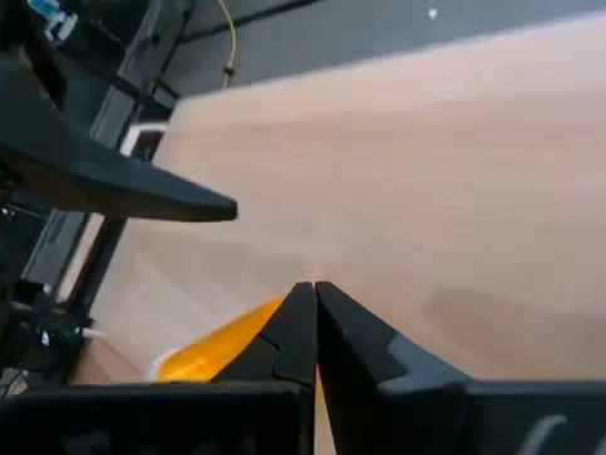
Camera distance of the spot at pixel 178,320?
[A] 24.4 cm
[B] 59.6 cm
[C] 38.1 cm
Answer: A
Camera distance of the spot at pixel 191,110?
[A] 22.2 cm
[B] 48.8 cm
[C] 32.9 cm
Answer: C
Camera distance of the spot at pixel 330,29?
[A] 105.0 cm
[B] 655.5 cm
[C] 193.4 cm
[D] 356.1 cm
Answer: C
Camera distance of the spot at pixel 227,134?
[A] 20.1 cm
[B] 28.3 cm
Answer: B
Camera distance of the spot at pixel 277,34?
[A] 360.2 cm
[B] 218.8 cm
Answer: B
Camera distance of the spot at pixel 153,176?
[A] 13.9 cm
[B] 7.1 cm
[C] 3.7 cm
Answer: A
